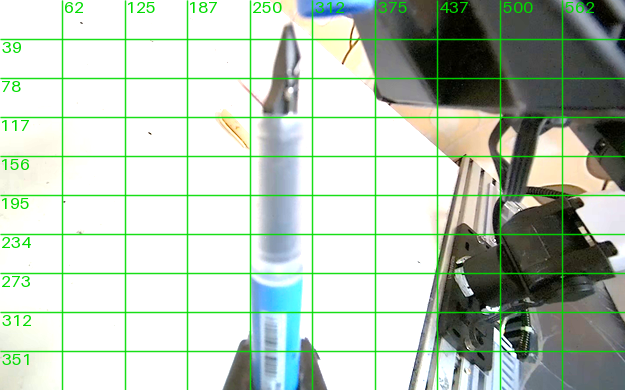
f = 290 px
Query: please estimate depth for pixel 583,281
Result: The camera is 12 inches from pixel 583,281.
